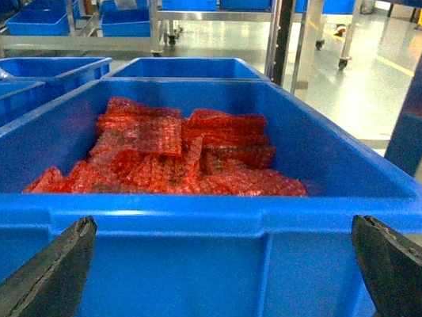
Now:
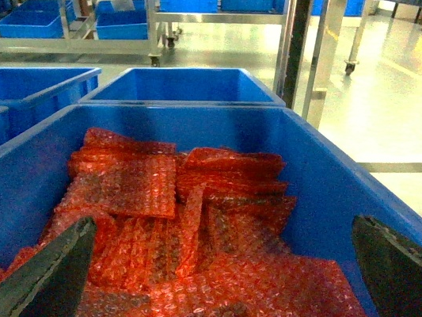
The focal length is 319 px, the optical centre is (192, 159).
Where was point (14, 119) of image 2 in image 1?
[48, 91]
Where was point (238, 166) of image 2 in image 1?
[230, 123]
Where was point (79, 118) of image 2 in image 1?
[103, 90]
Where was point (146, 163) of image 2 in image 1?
[158, 122]
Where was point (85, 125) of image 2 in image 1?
[107, 95]
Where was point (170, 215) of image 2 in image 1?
[178, 154]
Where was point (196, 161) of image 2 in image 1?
[197, 118]
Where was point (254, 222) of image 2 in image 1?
[242, 164]
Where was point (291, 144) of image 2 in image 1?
[272, 107]
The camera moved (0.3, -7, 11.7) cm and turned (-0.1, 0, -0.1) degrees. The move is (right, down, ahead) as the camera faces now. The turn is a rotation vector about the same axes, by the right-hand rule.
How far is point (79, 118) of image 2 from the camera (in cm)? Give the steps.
Same point in image 1: (103, 90)
Lens distortion: small
Corrected for the turn = (103, 90) rotated by (0.1, 0, 0.1) degrees = (103, 89)
Disparity in y = 89 - 118 = -29 px
Pixels from centre = 89 - 159 = -70 px
Depth = (focal length * move down - pixels from centre * move ahead) / disparity = (319 * (-7) - (-70) * 11.7) / (-29) = (-2233 - (-819)) / (-29) = -1414 / (-29) = 48.8 cm
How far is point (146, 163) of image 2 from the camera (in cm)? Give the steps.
Same point in image 1: (158, 122)
Lens distortion: small
Corrected for the turn = (158, 122) rotated by (0.1, 0, 0.1) degrees = (158, 121)
Disparity in y = 121 - 163 = -42 px
Pixels from centre = 121 - 159 = -38 px
Depth = (focal length * move down - pixels from centre * move ahead) / disparity = (319 * (-7) - (-38) * 11.7) / (-42) = (-2233 - (-444.6)) / (-42) = -1788.4 / (-42) = 42.6 cm
